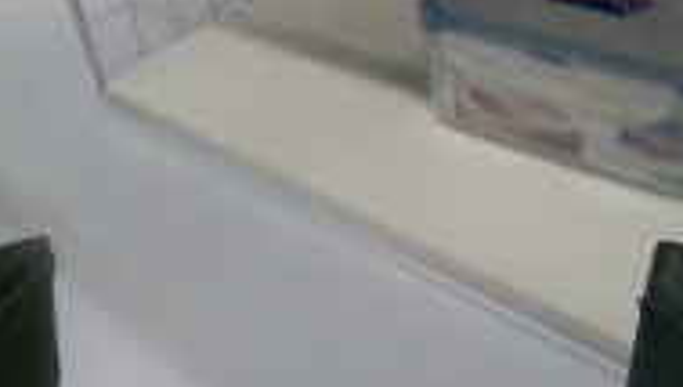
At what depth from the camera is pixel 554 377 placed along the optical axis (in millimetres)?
246

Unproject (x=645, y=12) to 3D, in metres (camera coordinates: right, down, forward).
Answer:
(0.102, -0.061, 0.284)

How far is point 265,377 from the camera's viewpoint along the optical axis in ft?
0.83

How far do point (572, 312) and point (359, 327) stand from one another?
6.8 cm

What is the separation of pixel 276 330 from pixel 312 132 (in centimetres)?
10.1

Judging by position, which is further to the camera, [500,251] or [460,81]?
[460,81]

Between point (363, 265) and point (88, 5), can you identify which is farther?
point (88, 5)

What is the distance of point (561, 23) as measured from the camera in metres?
0.28

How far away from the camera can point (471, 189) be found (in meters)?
0.30

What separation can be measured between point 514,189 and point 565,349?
2.64 inches

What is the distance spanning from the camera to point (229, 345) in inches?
10.43

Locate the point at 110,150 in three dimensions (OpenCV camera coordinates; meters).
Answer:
(-0.110, -0.020, 0.366)

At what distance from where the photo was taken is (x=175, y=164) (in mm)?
351

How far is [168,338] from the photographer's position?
10.58 inches

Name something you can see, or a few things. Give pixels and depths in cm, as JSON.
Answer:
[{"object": "blue-rimmed lid", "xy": [626, 56], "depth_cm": 26.3}]

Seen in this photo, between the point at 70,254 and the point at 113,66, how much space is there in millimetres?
149

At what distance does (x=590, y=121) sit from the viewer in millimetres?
282

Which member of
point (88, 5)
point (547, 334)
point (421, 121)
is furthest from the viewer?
point (88, 5)
